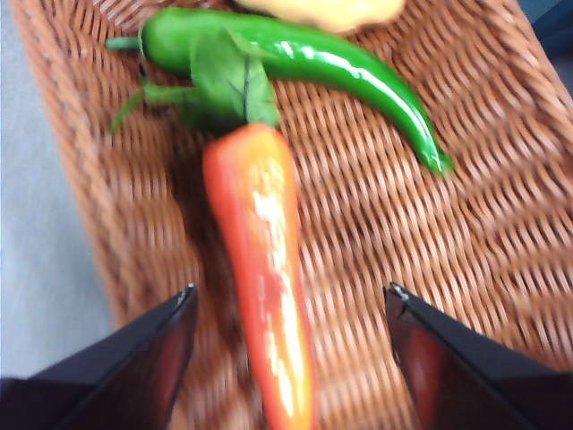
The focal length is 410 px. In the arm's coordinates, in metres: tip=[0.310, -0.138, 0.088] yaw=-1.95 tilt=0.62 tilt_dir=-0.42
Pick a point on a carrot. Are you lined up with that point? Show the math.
Carrot: at (260, 260)
Where the gripper would land, going straight down: (290, 303)
Offset right in the image ≈ -0.012 m
Offset up in the image ≈ 0.018 m
Image right, in the arm's axes = (cos(yaw), sin(yaw)) = (cos(-1.95), sin(-1.95)) = (-0.370, -0.929)
Image up, in the arm's axes = (-sin(yaw), cos(yaw)) = (0.929, -0.370)
Move = offset right * image right + offset up * image up = -0.012 * (-0.370, -0.929) + 0.018 * (0.929, -0.370) = (0.021, 0.004) m
Target = tip + move = (0.310, -0.138) + (0.021, 0.004) = (0.331, -0.134) m
Length of the move = sqrt(0.021^2 + 0.004^2) = 0.021 m
Lined up (within 0.02 m)? 0.021 >= 0.02, so no
